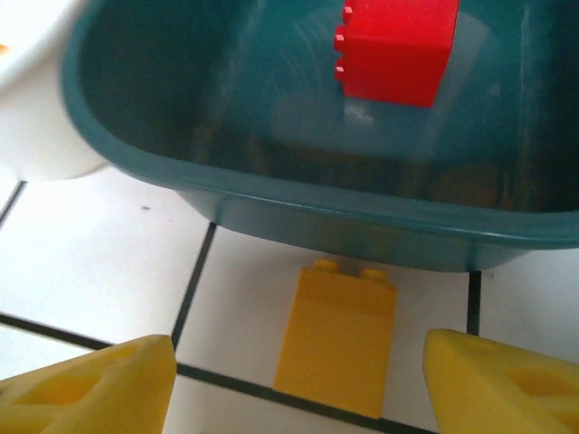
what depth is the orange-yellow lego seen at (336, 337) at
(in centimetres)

10.8 centimetres

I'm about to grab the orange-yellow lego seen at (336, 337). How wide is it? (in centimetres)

3.1 centimetres

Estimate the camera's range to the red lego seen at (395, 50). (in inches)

5.1 inches

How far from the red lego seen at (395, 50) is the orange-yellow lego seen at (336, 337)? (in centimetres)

10.4 centimetres

